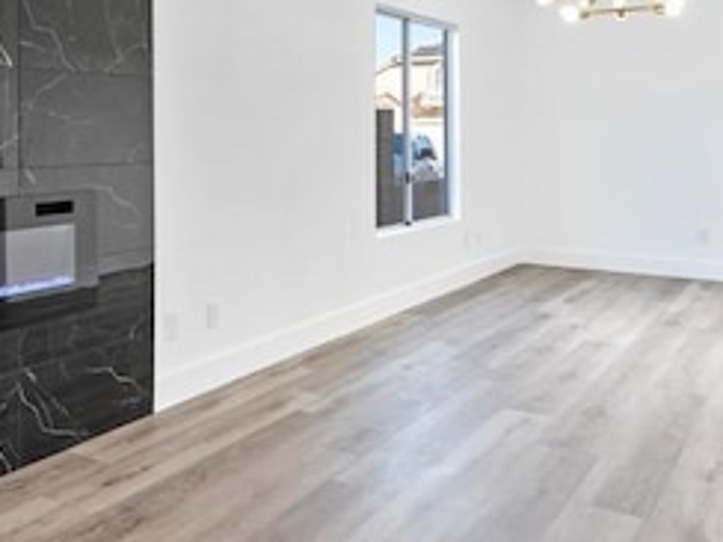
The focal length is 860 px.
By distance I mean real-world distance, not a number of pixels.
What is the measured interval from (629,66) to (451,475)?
236 inches

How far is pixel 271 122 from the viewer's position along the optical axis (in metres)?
4.78

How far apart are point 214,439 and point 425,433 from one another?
93 centimetres

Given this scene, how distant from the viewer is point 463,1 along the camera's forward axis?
24.4 feet

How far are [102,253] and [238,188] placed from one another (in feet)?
3.53

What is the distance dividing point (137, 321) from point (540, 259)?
596 cm

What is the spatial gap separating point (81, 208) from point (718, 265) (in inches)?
257

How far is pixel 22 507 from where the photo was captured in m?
3.04

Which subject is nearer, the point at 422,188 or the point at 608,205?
the point at 422,188

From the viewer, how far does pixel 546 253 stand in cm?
915

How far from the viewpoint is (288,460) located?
3.65m

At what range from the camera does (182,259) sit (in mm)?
4172

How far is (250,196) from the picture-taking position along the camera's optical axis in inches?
183

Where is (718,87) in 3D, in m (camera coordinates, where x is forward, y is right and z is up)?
(8.25, 3.06, 1.69)

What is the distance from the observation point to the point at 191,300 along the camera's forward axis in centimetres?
427

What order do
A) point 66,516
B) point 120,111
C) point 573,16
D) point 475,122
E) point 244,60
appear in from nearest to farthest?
point 66,516
point 120,111
point 244,60
point 573,16
point 475,122

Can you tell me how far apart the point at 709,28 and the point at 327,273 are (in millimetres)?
4750

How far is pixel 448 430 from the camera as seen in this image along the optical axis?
4131 millimetres

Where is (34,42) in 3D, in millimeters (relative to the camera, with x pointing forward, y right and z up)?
(3177, -1303, 902)

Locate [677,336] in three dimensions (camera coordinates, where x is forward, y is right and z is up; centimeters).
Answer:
(628, 196, -36)

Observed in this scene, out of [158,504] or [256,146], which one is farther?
[256,146]

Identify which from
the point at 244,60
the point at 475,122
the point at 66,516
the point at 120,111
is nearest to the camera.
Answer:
the point at 66,516
